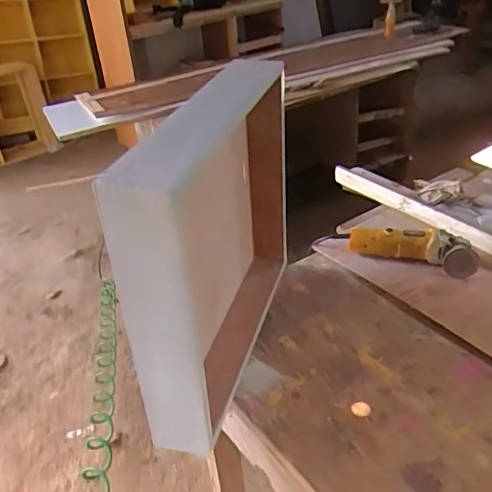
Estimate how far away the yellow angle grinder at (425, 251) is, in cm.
119.5
